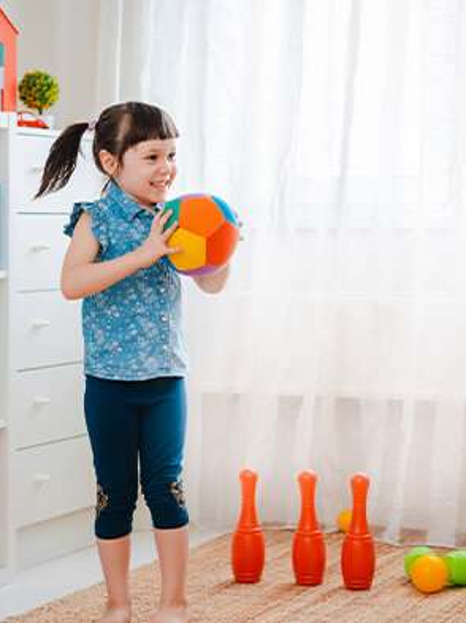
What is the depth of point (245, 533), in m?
3.000
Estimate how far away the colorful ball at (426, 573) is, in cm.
291.6
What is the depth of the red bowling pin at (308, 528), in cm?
295.5
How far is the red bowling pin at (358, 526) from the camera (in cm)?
293.0
